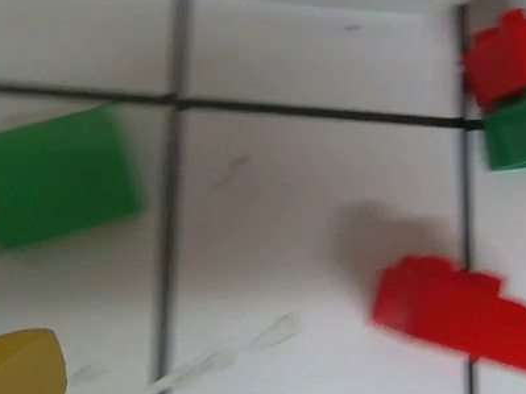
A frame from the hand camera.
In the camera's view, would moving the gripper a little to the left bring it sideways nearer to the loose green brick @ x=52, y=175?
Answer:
yes
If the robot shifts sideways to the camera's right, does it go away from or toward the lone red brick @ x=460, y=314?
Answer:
toward
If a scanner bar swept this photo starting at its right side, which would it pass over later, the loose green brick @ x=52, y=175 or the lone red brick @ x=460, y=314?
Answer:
the loose green brick
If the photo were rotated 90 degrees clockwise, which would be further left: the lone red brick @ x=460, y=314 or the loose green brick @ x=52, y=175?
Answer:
the lone red brick
